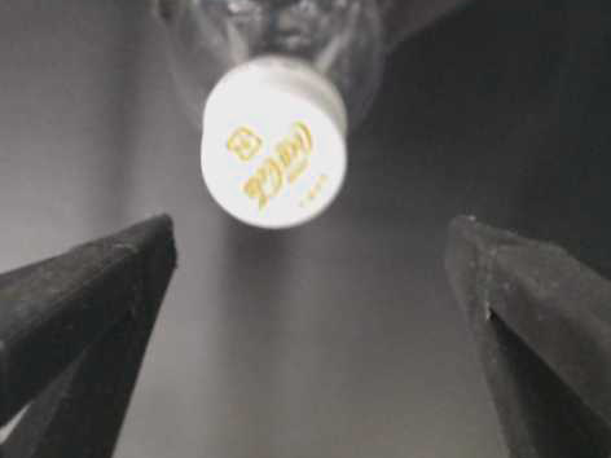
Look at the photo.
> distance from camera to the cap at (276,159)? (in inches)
It's 6.8 in away.
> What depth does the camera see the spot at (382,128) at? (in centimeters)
37.9 cm.
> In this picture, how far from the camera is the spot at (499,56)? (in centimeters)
Roughly 36.6 cm from the viewpoint.
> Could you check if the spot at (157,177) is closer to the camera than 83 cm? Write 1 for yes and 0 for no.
1
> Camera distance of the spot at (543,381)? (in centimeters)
About 12.6 cm.
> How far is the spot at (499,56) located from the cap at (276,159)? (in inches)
approx 8.7 in
